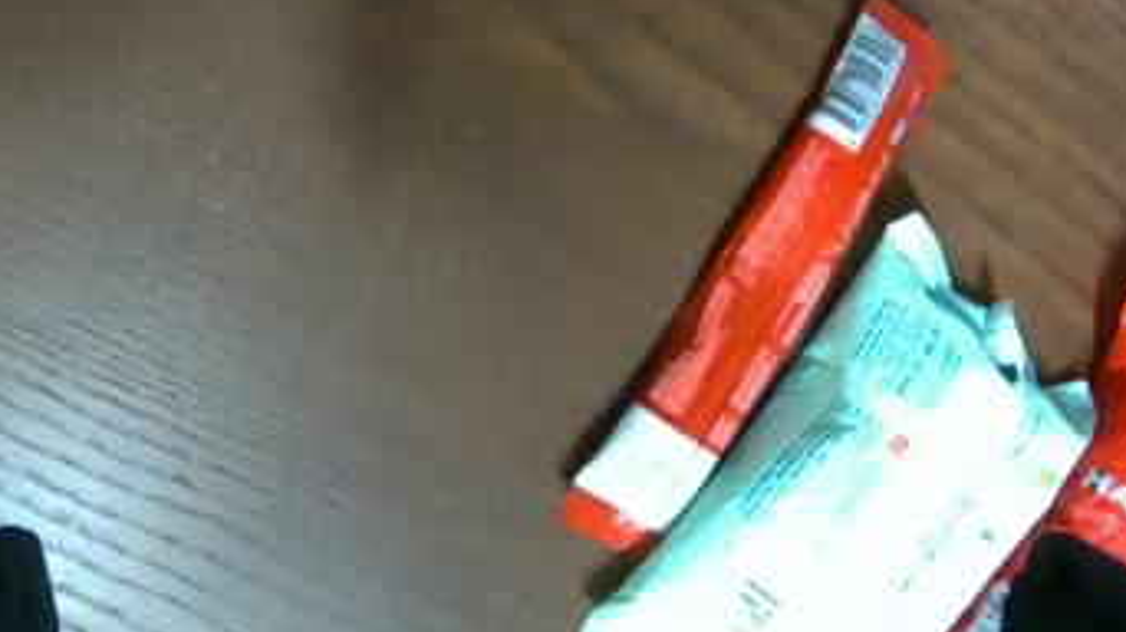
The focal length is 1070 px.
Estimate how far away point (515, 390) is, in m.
0.268
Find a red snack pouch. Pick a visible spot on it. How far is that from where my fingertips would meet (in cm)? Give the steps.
Where the fingertips would meet: at (510, 592), depth ≈ 9.5 cm
Red snack pouch: at (758, 294), depth ≈ 26.8 cm
Forward = object depth − fingertip depth = 26.8 − 9.5 = 17.3 cm
Right of the fingertips ≈ 6.0 cm
Down from the fingertips ≈ -1.3 cm
Straight-line distance = √(forward² + right² + down²) = √(17.3² + 6.0² + (-1.3)²) = 18.4 cm
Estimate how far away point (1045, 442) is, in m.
0.268
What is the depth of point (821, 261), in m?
0.269
